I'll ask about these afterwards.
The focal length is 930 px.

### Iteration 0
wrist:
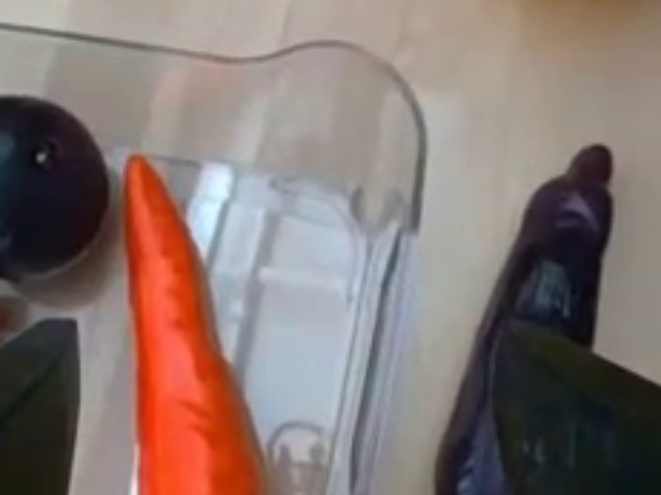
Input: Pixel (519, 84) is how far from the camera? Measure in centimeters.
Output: About 37.1 centimetres.
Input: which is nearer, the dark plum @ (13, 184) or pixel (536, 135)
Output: The dark plum @ (13, 184).
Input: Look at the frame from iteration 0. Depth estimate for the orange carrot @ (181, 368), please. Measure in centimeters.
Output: About 31.4 centimetres.
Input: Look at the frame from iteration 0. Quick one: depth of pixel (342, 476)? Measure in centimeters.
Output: About 33.7 centimetres.

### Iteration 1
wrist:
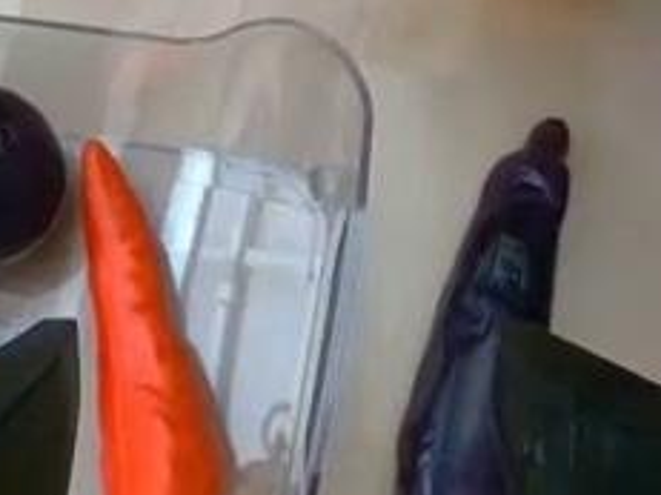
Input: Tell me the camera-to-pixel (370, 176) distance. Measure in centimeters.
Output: About 35.8 centimetres.
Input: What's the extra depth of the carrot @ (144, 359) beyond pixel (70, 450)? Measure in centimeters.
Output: About 21.3 centimetres.
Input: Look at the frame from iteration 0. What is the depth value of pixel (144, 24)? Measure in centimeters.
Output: About 38.0 centimetres.
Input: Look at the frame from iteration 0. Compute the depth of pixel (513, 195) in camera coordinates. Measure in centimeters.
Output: About 36.0 centimetres.
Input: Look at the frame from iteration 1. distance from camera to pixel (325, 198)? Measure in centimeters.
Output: About 35.6 centimetres.
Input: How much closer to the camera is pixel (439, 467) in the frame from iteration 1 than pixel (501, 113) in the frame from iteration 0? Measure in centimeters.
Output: 6.9 centimetres.
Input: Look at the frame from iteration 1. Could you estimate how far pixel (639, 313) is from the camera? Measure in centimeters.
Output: About 34.5 centimetres.
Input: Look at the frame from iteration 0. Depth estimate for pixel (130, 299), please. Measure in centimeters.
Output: About 33.5 centimetres.
